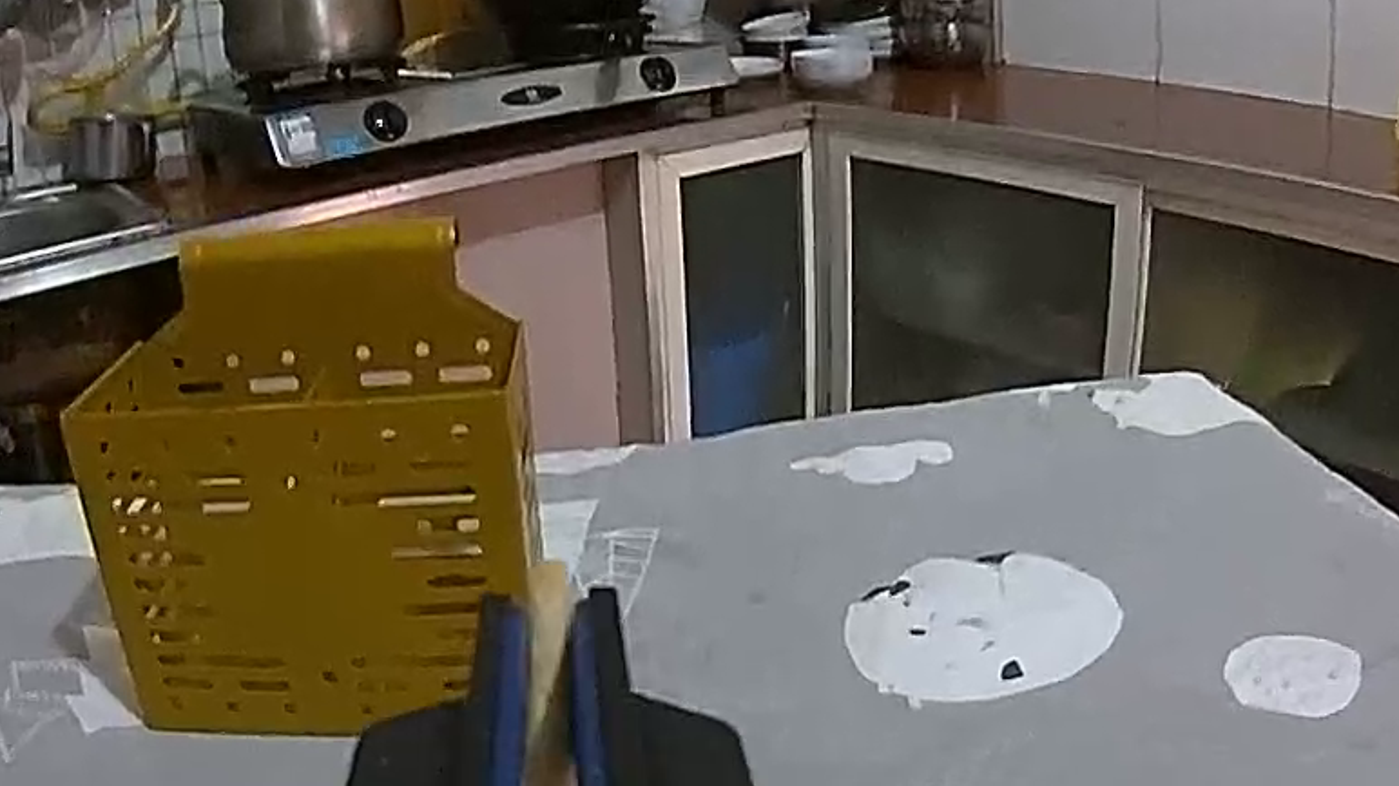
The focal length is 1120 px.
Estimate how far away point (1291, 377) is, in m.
1.103
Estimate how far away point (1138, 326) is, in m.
1.233
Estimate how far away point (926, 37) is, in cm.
189.5
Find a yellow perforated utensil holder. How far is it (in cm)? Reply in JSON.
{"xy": [299, 469], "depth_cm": 34.6}
